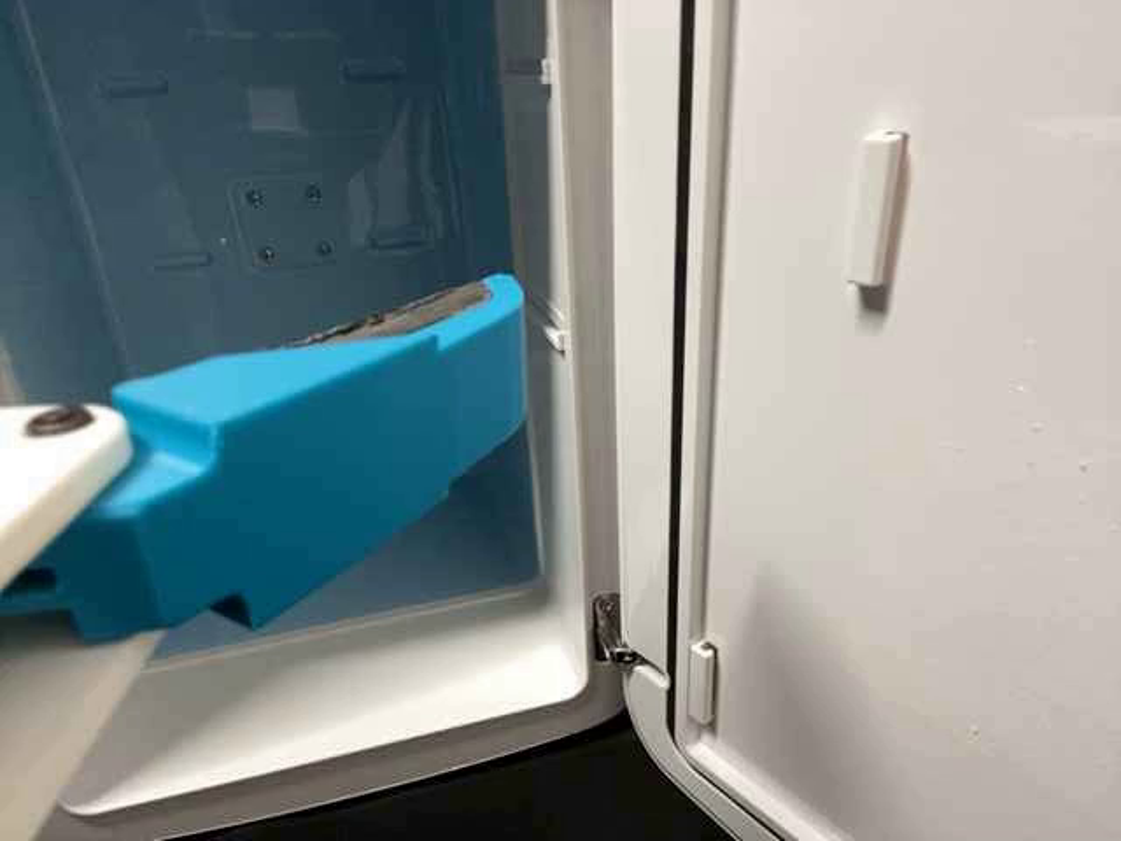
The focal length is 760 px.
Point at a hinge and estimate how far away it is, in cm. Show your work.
Position in the image: (613, 649)
Edge pixels: (596, 597), (621, 664)
Apparent size = √((621 - 596)² + (664 - 597)²) = 72 px
True size ≈ 2.9 cm
Depth = focal length × true size / apparent size = 760 × 2.9 / 72 = 30.6 cm
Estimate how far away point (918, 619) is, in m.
0.206
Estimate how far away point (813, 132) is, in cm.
18.7
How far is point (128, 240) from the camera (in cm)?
39.9
